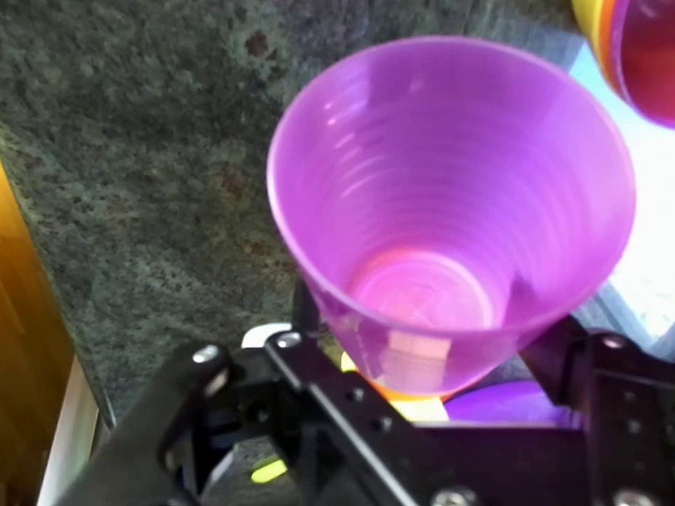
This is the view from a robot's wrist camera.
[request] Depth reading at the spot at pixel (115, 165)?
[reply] approximately 0.260 m
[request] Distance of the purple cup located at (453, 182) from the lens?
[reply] approximately 0.168 m
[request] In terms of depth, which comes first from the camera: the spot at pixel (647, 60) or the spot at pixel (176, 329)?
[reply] the spot at pixel (647, 60)
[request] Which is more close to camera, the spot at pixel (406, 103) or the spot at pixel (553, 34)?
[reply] the spot at pixel (406, 103)
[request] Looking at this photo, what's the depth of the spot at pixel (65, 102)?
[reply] approximately 0.233 m
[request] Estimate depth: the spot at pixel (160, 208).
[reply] approximately 0.282 m
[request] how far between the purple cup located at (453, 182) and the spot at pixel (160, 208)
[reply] approximately 0.177 m
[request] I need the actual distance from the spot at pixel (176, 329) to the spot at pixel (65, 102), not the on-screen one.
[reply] approximately 0.174 m
